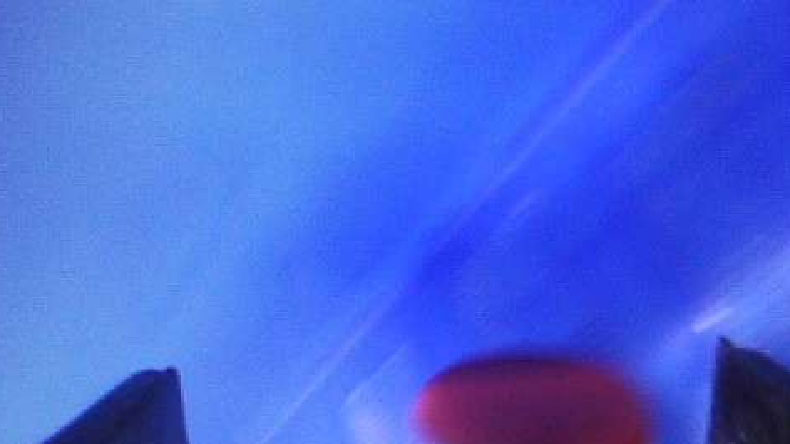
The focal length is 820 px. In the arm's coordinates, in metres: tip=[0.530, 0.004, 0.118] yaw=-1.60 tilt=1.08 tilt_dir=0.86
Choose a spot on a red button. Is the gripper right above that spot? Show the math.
Red button: pixel (533, 423)
Going straight down, the gripper lands at: (566, 417)
Gap right in the picture ≈ -0.004 m
Gap up in the picture ≈ -0.001 m
Picture right, in the arm's axes = (cos(yaw), sin(yaw)) = (cos(-1.60), sin(-1.60)) = (-0.029, -1.000)
Picture up, in the arm's axes = (-sin(yaw), cos(yaw)) = (1.000, -0.029)
Move = gap right * picture right + gap up * picture up = -0.004 * (-0.029, -1.000) + (-0.001) * (1.000, -0.029) = (-0.001, 0.004) m
Target = tip + move = (0.530, 0.004) + (-0.001, 0.004) = (0.529, 0.008) m
Distance to move = sqrt((-0.001)^2 + 0.004^2) = 0.004 m
Lined up (within 0.02 m)? 0.004 < 0.02, so yes
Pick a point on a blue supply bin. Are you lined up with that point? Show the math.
Blue supply bin: pixel (303, 113)
Going straight down, the gripper lands at: (566, 417)
Gap right in the picture ≈ -0.013 m
Gap up in the picture ≈ 0.047 m
Picture right, in the arm's axes = (cos(yaw), sin(yaw)) = (cos(-1.60), sin(-1.60)) = (-0.029, -1.000)
Picture up, in the arm's axes = (-sin(yaw), cos(yaw)) = (1.000, -0.029)
Move = gap right * picture right + gap up * picture up = -0.013 * (-0.029, -1.000) + 0.047 * (1.000, -0.029) = (0.047, 0.012) m
Target = tip + move = (0.530, 0.004) + (0.047, 0.012) = (0.577, 0.016) m
Distance to move = sqrt(0.047^2 + 0.012^2) = 0.049 m
Lined up (within 0.02 m)? 0.049 >= 0.02, so no
